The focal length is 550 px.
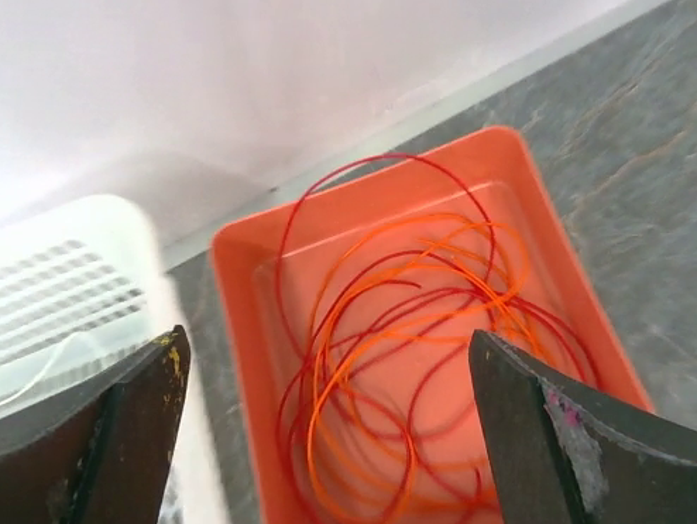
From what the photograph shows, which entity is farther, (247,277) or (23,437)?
(247,277)

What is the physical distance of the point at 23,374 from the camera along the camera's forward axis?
1.217 ft

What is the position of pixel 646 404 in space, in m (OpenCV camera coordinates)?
(0.129, 0.062, 0.239)

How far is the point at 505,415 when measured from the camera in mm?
119

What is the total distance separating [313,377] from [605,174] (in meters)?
0.215

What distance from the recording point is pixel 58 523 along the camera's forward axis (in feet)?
0.254

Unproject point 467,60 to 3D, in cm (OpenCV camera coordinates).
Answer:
(8.0, -13.5, 37.1)

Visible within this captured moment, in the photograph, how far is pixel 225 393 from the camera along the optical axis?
339mm

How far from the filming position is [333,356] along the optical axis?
0.335m

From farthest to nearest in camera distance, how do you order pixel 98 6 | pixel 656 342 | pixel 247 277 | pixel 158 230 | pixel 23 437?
1. pixel 158 230
2. pixel 247 277
3. pixel 656 342
4. pixel 98 6
5. pixel 23 437

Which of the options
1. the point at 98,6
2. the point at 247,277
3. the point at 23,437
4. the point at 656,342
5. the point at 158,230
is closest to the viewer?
the point at 23,437

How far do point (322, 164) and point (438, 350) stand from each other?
15.9cm

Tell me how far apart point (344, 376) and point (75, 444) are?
0.825ft

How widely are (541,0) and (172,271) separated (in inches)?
11.81

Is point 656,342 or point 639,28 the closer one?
point 656,342

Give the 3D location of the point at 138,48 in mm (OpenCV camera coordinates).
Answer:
(-101, -102, 262)

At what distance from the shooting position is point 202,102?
1.008ft

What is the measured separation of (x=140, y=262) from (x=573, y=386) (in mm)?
224

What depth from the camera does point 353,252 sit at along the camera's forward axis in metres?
0.353

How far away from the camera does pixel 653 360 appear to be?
0.299 metres

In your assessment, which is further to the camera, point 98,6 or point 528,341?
point 528,341

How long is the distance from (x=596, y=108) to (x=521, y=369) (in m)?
0.297

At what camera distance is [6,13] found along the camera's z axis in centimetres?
22.3
